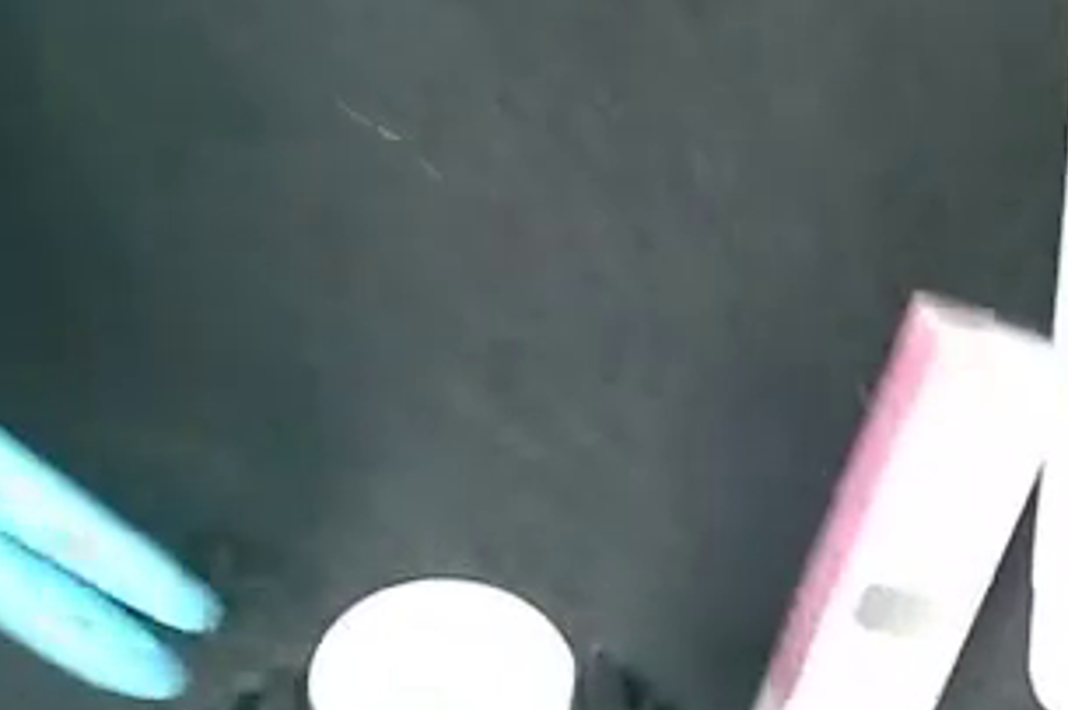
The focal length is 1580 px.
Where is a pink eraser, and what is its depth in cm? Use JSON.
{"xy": [947, 459], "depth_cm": 18.2}
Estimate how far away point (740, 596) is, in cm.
20.4
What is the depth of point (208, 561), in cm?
20.6
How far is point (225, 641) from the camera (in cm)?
21.0
